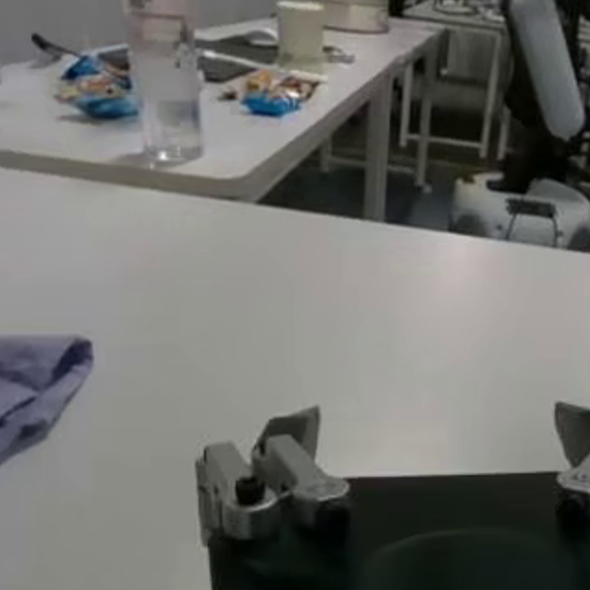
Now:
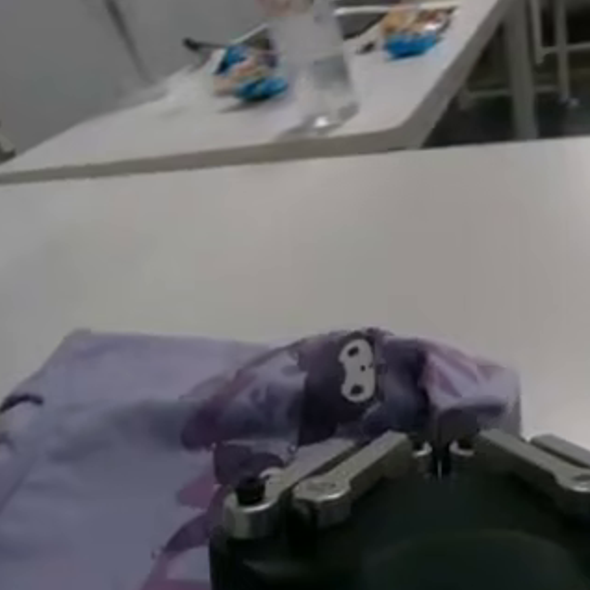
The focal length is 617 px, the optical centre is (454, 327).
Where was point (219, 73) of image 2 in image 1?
[65, 79]
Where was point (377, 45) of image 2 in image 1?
[237, 96]
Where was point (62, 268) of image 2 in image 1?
out of view
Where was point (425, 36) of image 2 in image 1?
[285, 101]
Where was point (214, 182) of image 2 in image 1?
[34, 187]
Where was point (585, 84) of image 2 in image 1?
[438, 175]
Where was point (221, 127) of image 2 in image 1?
[54, 133]
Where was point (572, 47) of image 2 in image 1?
[433, 139]
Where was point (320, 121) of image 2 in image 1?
[161, 155]
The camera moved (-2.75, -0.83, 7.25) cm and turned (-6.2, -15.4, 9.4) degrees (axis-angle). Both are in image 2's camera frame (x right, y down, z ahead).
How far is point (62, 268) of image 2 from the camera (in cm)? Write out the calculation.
Match in image 1: out of view, so can't triangulate
Estimated depth ≈ 52.1 cm
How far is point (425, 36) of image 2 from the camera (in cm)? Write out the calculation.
Match in image 1: (285, 101)
Lens distortion: small
Without the rotation = (285, 101) rotated by (6.2, 15.4, -9.4) degrees = (411, 52)
Parallax in y = 52 − 36 = 16 px
Pixels from centre = 52 − 327 = -275 px
Depth = (focal length × move down − pixels from centre × move ahead) / parallax = (617 × (-0.83) − (-275) × 7.25) / 16 = (-512.11 − (-1993.75)) / 16 = 1481.64 / 16 = 92.6 cm
